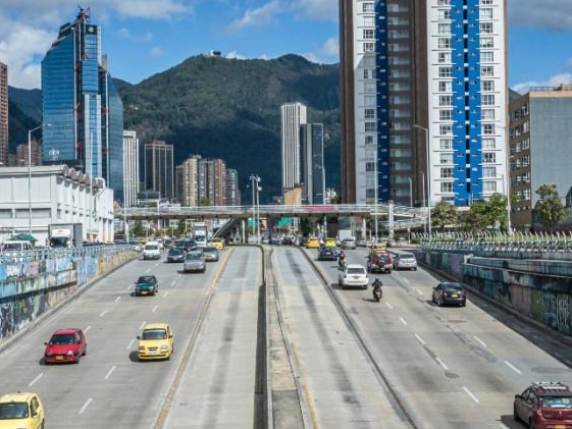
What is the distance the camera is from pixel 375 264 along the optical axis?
74.5 meters

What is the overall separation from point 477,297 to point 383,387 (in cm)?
2749

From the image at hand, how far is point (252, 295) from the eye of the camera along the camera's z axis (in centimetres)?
6357

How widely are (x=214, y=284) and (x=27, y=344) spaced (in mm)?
23044

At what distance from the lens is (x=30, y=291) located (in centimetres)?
5217

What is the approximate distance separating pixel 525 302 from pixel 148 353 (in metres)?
23.3

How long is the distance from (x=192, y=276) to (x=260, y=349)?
31.1 m

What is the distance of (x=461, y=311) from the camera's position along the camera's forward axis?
56.5m

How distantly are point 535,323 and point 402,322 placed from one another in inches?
286

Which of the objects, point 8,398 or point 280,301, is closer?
point 8,398

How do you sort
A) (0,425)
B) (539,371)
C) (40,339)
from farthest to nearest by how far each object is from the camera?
(40,339) → (539,371) → (0,425)

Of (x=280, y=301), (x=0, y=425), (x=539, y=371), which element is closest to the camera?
(x=0, y=425)

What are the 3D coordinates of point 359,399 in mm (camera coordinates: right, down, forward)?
(2722, 6892, 34423)

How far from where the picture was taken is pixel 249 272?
7781 centimetres

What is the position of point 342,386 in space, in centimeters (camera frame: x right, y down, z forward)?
(222, 684, 3676)

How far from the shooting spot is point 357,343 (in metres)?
45.9

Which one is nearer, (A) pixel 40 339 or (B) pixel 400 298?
(A) pixel 40 339

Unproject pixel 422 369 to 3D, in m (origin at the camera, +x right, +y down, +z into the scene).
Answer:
(5.89, 6.69, 40.06)

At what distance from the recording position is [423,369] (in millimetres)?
40060

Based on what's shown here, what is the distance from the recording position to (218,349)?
149ft

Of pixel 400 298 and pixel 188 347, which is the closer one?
pixel 188 347

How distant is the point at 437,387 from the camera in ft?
120

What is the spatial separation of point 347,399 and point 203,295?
30058mm
